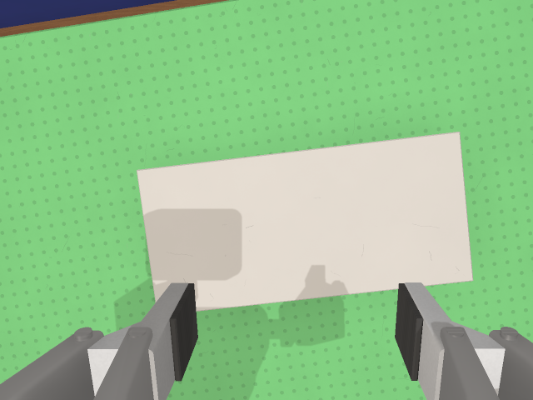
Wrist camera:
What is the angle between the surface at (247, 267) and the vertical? 90 deg
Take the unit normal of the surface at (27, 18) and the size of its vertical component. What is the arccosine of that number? 90 deg
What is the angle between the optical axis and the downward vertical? 7 deg
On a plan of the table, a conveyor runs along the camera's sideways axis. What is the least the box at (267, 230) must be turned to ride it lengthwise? 7 deg
